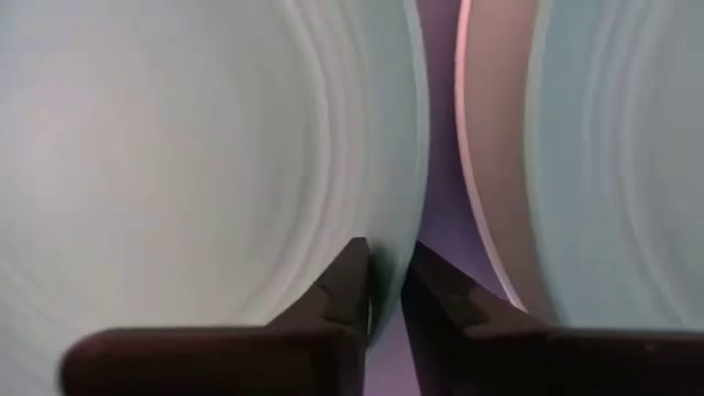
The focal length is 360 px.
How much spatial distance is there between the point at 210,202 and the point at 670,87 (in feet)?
0.501

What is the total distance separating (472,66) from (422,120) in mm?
21

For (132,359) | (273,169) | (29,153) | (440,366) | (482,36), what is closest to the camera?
(132,359)

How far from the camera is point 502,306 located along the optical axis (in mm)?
65

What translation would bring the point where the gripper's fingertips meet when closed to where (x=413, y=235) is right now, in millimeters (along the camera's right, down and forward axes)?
(9, -6, 5)

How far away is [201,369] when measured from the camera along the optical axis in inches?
1.41

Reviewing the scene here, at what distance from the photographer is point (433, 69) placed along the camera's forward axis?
11.1 cm

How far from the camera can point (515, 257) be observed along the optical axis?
0.107 metres

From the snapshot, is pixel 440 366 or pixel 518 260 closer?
pixel 440 366

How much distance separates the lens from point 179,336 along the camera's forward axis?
35mm

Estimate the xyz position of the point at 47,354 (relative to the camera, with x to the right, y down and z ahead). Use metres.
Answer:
(-0.139, 0.072, 0.162)

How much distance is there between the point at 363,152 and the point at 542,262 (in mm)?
64

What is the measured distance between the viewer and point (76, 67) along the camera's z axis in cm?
14.3

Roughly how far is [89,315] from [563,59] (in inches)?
8.03

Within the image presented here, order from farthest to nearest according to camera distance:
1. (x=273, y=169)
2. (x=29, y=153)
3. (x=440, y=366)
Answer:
1. (x=29, y=153)
2. (x=273, y=169)
3. (x=440, y=366)

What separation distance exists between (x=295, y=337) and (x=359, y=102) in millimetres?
92

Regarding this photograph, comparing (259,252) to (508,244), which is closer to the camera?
(508,244)

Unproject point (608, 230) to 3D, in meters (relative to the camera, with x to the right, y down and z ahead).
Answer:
(0.077, 0.010, 0.106)

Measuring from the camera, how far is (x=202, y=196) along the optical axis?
0.138 metres

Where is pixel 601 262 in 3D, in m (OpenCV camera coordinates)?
(0.075, 0.019, 0.106)

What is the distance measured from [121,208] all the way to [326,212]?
91mm

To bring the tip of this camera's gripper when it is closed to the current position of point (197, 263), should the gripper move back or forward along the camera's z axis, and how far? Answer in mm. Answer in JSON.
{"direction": "forward", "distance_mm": 31}

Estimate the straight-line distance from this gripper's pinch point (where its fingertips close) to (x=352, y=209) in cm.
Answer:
2.0

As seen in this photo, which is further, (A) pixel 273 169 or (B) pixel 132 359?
(A) pixel 273 169

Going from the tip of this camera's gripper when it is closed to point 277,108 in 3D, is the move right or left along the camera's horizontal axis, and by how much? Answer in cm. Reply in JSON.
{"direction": "left", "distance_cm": 3.6}

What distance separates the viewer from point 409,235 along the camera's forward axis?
0.115 m

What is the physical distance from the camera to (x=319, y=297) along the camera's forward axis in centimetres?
6.7
